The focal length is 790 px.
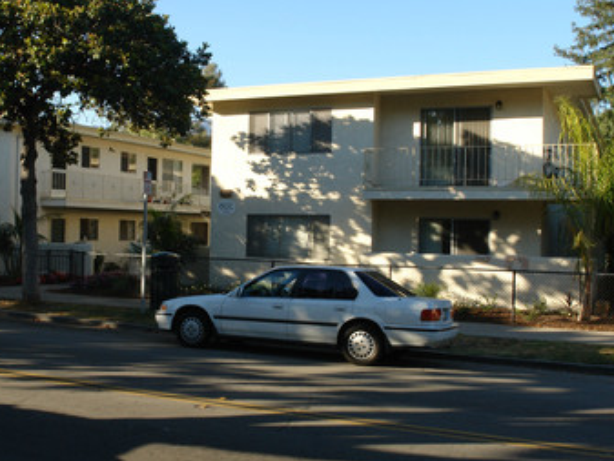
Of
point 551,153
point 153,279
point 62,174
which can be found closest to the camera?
point 153,279

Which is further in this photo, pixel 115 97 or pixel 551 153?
pixel 551 153

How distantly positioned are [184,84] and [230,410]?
11443 millimetres

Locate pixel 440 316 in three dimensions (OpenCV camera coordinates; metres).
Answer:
(1.96, 1.28, 12.00)

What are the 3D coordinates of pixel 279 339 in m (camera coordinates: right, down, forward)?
(-0.44, 1.73, 12.49)

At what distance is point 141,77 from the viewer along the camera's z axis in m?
17.3

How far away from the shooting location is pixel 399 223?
69.8 ft

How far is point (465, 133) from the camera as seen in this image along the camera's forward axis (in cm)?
2076

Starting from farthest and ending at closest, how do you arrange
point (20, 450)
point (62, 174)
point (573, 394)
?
point (62, 174) → point (573, 394) → point (20, 450)

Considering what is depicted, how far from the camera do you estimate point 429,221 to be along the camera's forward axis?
21057 mm

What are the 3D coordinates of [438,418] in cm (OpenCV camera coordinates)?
(134, 194, 832)

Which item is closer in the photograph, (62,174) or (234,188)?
(234,188)

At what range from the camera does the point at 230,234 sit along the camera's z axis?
2230 centimetres

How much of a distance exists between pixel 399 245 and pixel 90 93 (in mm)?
9077

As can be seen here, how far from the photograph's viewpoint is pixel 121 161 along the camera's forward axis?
32.9 meters

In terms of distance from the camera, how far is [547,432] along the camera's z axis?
789cm

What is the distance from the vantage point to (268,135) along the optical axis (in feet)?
72.4

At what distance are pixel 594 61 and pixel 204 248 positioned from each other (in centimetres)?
2382

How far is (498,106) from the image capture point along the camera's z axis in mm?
20376

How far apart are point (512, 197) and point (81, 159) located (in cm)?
1812

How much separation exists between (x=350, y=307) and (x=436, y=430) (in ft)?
14.6

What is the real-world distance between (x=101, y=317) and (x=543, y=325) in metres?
9.38
